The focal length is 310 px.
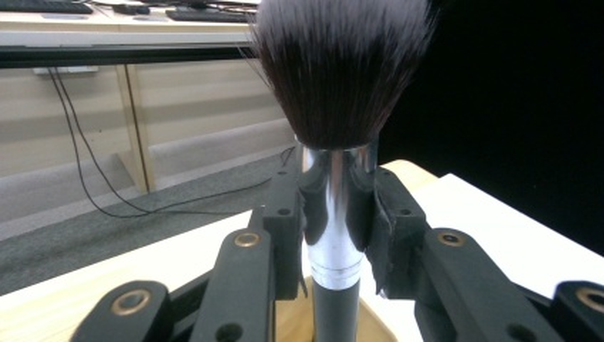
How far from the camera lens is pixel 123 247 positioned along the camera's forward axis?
117.7 centimetres

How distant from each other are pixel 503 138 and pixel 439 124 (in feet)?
0.80

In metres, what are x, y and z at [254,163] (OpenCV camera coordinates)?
(-0.280, -0.046, 1.791)

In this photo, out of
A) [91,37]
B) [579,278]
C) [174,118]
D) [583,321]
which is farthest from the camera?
[174,118]

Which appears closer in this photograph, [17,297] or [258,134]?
[17,297]

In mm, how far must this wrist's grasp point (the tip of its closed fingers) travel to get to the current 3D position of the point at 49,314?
330

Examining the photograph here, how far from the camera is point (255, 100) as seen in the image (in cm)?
156.8

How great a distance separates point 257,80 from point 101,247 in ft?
3.20

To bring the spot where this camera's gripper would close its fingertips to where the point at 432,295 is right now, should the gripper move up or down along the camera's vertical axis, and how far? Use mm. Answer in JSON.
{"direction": "down", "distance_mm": 20}

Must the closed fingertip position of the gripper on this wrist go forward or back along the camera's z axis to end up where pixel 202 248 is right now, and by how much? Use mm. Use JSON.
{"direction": "forward", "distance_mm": 263}

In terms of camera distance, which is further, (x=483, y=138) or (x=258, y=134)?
(x=258, y=134)

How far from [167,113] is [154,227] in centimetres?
48.5

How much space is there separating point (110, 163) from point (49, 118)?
32.8 centimetres

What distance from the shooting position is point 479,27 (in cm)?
99.1

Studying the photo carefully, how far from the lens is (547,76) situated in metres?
0.86

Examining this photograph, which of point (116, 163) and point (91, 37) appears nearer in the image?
point (91, 37)

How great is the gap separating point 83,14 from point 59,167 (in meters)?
0.57

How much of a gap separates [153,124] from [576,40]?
1.45 m

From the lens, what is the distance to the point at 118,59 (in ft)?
2.49

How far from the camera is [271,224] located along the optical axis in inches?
3.03

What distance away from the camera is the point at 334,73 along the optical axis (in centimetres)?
6.7

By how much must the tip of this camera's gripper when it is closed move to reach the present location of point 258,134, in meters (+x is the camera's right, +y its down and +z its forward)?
(-0.266, -0.220, 1.687)

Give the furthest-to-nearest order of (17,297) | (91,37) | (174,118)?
(174,118), (91,37), (17,297)

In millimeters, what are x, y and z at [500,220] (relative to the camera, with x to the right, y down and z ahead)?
(299, 74, 465)

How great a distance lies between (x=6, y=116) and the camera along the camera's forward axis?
0.97 metres

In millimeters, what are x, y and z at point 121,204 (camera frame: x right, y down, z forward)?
(-804, 148, 1366)

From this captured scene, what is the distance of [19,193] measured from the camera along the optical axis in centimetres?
115.8
